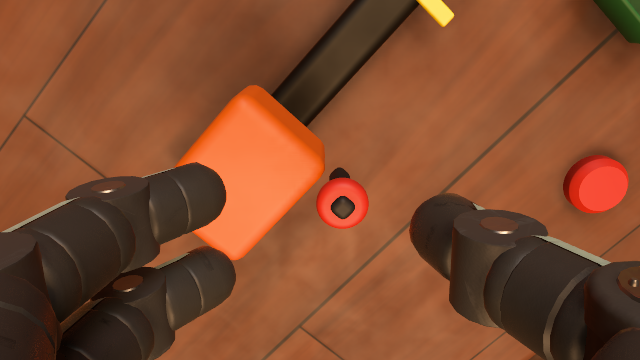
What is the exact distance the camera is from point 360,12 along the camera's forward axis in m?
0.276

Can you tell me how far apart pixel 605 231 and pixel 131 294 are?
13.69 inches

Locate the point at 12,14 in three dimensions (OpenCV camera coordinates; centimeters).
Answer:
(-20.2, -10.9, 29.8)

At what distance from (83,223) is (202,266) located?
0.048m

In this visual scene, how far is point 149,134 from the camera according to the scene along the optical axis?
32.3 centimetres

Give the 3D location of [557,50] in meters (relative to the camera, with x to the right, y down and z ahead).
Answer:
(0.159, -0.087, 0.303)

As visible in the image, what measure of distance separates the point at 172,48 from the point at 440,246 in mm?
244

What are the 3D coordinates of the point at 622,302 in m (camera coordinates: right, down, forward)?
(0.056, 0.023, 0.083)

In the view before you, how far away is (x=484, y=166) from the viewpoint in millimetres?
330

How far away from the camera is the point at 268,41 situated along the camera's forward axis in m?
0.302

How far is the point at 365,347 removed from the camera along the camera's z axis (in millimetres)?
381

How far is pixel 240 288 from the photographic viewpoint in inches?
14.31

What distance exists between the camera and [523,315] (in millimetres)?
102

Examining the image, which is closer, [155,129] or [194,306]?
[194,306]

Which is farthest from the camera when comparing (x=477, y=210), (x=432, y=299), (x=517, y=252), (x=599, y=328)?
(x=432, y=299)

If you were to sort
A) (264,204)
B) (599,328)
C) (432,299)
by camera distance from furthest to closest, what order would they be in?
(432,299) > (264,204) > (599,328)

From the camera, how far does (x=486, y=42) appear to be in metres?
0.302

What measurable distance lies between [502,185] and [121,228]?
0.288 m

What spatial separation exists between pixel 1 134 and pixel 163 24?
0.145 meters

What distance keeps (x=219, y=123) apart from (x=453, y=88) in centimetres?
17.1

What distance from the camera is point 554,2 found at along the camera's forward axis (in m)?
0.294

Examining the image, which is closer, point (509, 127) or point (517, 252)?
point (517, 252)
